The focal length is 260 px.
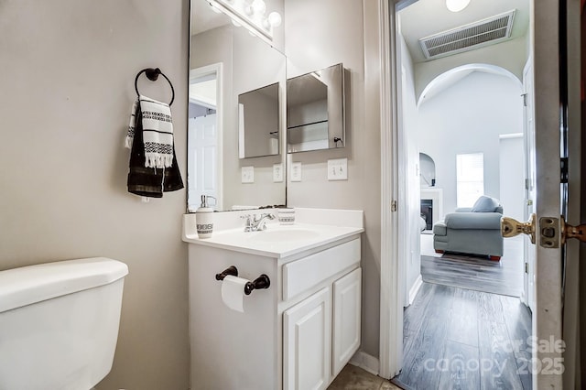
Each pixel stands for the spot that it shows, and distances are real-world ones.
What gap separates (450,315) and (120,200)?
256cm

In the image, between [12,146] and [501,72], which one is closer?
[12,146]

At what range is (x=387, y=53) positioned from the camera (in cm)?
145

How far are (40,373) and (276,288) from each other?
27.4 inches

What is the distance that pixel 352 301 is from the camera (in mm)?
1438

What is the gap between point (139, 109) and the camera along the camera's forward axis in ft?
3.51

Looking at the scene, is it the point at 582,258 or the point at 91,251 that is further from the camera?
the point at 91,251

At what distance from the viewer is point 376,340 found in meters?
1.52

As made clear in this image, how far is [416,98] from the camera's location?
126 inches

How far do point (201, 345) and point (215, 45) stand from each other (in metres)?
1.59

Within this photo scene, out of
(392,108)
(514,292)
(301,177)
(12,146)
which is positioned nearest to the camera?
(12,146)

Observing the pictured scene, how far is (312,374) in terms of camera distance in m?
1.13

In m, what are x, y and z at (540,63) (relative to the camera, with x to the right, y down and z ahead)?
(0.50, -0.27, 0.52)

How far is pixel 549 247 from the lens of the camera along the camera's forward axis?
51 cm

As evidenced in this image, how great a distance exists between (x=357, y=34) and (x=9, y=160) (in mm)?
1746

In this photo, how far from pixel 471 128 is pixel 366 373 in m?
7.06

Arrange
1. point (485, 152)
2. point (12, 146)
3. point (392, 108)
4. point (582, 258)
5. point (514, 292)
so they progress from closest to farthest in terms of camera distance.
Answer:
point (582, 258) < point (12, 146) < point (392, 108) < point (514, 292) < point (485, 152)

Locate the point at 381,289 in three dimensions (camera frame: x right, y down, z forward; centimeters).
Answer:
(51, 55, 149)

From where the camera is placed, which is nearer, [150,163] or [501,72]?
[150,163]

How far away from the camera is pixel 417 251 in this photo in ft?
9.39

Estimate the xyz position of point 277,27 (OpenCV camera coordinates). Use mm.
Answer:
(-111, -1230, 1887)

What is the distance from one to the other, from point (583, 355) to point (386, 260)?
0.86m

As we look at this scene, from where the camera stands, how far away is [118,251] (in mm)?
1056
